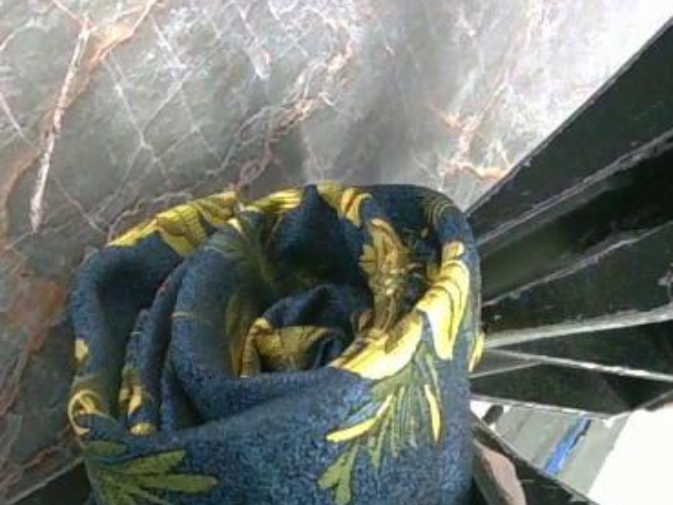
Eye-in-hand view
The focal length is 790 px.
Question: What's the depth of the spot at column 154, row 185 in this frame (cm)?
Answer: 14.0 cm

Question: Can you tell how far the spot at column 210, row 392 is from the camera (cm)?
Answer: 8.6 cm

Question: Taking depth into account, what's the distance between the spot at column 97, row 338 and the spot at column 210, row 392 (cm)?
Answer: 2.1 cm

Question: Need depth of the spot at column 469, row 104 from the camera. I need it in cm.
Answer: 23.1 cm

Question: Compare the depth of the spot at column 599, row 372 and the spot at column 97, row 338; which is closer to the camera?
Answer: the spot at column 97, row 338

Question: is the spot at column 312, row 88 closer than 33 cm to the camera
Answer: yes

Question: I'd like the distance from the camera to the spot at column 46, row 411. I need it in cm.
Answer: 12.8 cm

